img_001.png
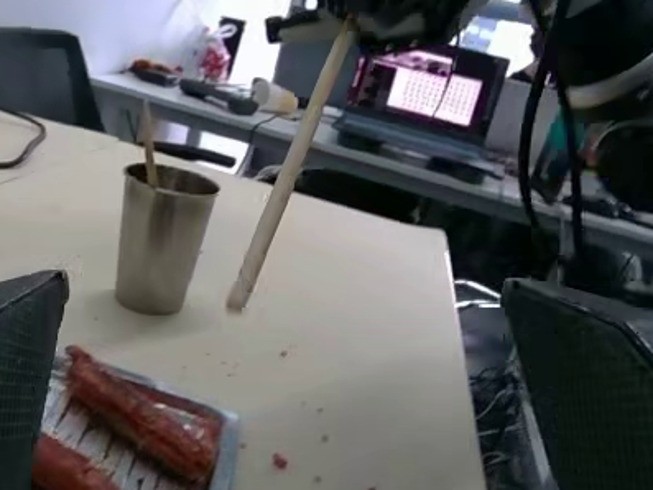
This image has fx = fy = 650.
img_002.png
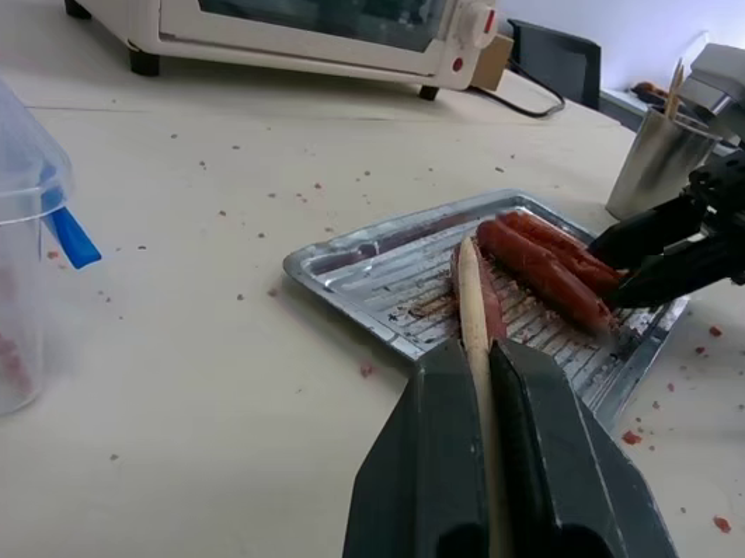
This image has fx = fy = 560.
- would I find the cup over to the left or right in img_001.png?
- left
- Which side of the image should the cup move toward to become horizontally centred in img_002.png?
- left
